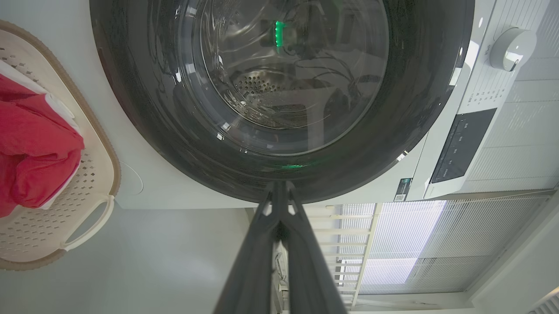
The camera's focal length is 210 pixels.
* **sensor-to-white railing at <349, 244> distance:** 193 centimeters
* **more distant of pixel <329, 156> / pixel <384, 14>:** pixel <329, 156>
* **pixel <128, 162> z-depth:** 44 centimeters
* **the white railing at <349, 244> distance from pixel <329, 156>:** 179 centimeters
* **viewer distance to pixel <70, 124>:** 34 centimeters
